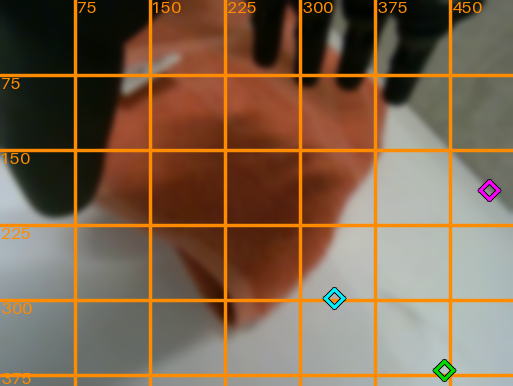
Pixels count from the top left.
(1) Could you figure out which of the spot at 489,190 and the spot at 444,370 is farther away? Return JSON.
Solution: {"result": "spot at 489,190"}
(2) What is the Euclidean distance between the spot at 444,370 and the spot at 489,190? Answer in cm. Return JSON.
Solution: {"result_cm": 47.2}
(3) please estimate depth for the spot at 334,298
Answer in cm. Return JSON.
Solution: {"result_cm": 21.6}
